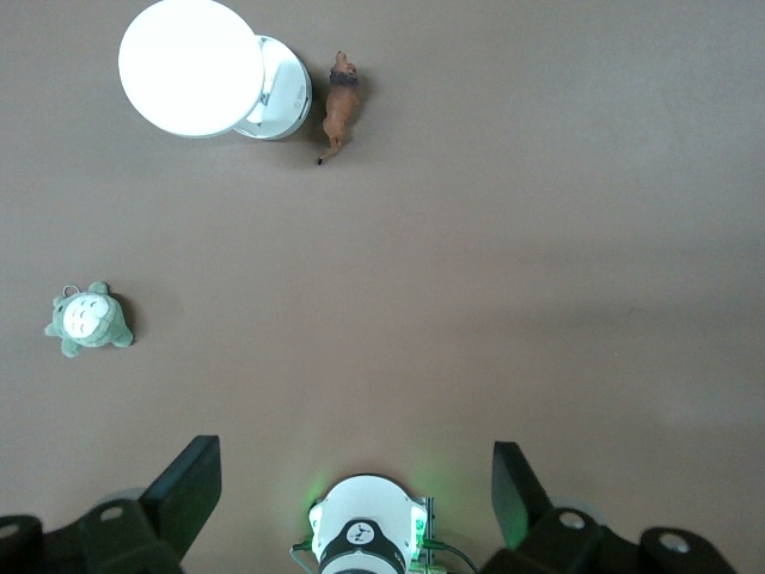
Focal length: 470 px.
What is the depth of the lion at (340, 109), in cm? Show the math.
Actual span ≈ 11.8 cm
Edges: (334, 155), (348, 60)
Span in the image = √((348 − 334)² + (155 − 60)²) = 96 px
Depth = focal length × actual span / span in the image = 470 × 11.8 / 96 = 57.8 cm
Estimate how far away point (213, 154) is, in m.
0.616
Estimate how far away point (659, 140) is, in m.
0.591
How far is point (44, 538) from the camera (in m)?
0.101
